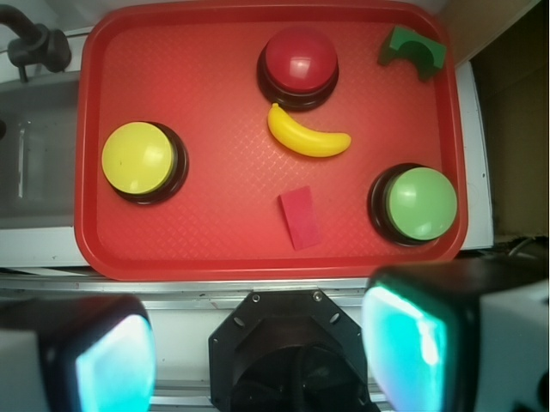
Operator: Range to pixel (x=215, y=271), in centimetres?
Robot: Depth: 28 cm.
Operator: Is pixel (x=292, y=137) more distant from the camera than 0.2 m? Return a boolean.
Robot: true
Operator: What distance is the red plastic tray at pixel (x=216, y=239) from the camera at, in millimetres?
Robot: Approximately 287 mm.
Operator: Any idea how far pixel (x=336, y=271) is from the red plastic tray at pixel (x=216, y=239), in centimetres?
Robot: The distance is about 12 cm.
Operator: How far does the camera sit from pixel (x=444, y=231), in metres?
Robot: Around 0.25 m.
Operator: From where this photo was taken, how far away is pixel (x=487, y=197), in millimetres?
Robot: That's 289 mm.
